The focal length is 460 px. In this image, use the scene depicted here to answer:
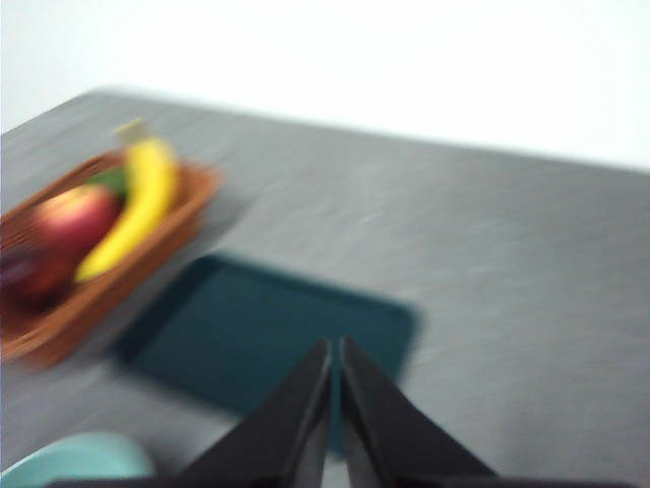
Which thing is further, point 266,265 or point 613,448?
point 266,265

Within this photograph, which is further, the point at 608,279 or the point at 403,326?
the point at 608,279

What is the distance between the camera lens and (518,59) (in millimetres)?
613

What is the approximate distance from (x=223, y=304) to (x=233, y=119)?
17.70 inches

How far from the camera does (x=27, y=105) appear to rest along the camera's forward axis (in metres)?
1.02

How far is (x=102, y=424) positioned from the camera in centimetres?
38.5

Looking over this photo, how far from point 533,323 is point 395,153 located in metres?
0.36

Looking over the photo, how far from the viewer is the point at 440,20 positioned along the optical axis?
0.62 metres

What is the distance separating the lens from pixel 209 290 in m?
0.50

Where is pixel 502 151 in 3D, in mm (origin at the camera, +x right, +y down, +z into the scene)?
(257, -138, 699)

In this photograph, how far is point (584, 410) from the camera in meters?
0.38

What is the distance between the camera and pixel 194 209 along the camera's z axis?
1.722 ft

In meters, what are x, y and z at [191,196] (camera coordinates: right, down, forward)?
(-0.179, -0.058, 0.580)

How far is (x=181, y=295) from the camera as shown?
1.618 ft

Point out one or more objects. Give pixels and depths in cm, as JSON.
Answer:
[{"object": "tray", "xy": [265, 341], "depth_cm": 44.0}]

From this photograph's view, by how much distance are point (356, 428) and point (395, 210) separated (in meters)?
0.52

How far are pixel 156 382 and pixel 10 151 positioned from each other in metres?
0.59

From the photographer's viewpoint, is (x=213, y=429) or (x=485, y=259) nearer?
(x=213, y=429)
